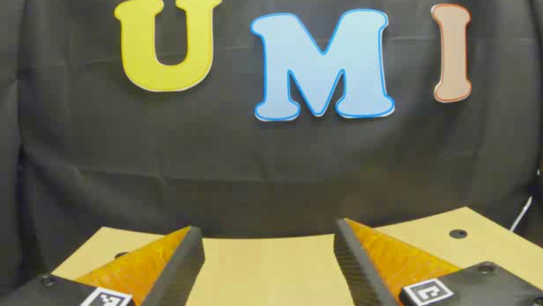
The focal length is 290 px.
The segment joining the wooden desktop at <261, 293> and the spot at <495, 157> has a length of 73.1cm.
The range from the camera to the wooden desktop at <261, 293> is 46.3cm.
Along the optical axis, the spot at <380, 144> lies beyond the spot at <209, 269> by 10.1cm.
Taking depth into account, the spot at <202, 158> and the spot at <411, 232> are 56.1cm apart.
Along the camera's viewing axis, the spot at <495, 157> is 62.7cm out.
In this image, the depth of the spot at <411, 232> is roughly 62.7cm.
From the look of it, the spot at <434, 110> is 59.7cm from the camera.
